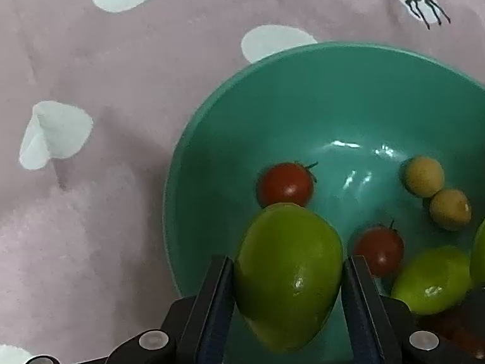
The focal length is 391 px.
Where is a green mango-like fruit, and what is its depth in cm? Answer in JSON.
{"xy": [287, 285], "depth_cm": 10.5}
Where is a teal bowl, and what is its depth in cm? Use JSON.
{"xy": [193, 139], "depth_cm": 17.0}
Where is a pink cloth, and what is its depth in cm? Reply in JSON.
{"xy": [72, 0], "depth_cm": 32.9}
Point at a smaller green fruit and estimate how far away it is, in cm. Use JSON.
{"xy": [433, 279], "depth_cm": 18.9}
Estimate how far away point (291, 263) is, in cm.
10.7
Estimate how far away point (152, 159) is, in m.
0.24
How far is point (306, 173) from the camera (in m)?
0.23
